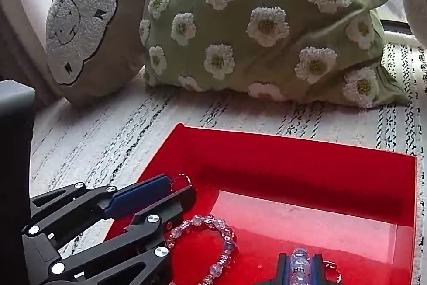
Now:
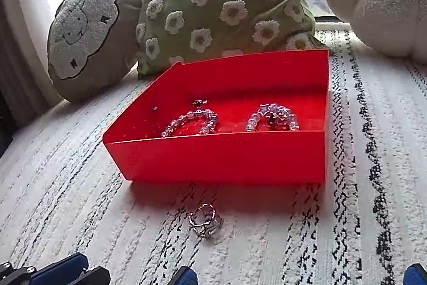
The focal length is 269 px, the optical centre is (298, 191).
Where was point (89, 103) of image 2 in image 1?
[90, 116]
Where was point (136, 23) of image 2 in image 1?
[140, 18]
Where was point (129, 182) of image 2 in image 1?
out of view
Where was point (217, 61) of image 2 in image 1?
[240, 135]
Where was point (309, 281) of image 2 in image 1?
out of view
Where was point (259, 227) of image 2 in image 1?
out of view
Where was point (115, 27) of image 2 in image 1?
[113, 24]
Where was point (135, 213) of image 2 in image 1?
out of view
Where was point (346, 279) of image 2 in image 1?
out of view
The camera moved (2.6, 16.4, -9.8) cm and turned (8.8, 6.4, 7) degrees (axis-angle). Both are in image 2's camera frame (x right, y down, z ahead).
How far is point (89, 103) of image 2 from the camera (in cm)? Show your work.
Same point in image 1: (90, 116)
Lens distortion: too large to triangulate
Estimated depth ≈ 44.7 cm
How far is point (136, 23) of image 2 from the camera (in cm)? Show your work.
Same point in image 1: (140, 18)
Lens distortion: too large to triangulate
Estimated depth ≈ 41.9 cm
